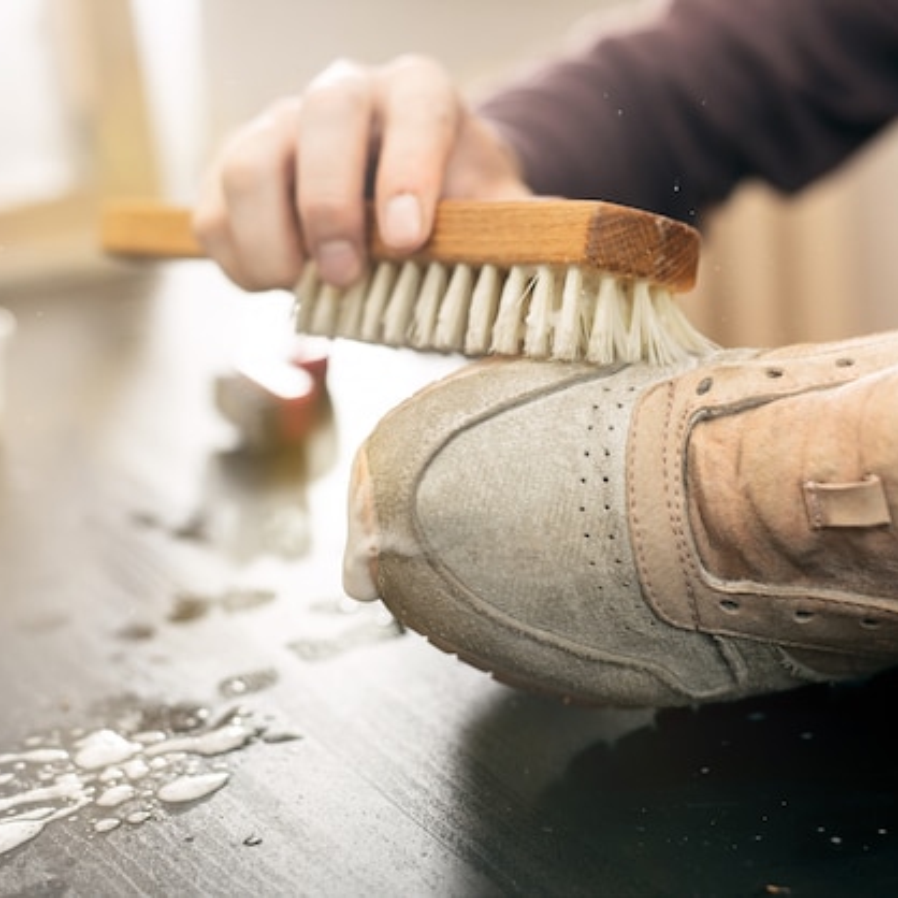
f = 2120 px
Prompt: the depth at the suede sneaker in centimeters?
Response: 57 cm

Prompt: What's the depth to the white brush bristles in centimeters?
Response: 63 cm

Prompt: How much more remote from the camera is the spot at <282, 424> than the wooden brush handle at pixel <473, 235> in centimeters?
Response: 20 cm

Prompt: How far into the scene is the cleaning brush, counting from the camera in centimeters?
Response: 64 cm

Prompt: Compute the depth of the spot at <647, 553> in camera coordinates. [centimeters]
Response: 58 cm

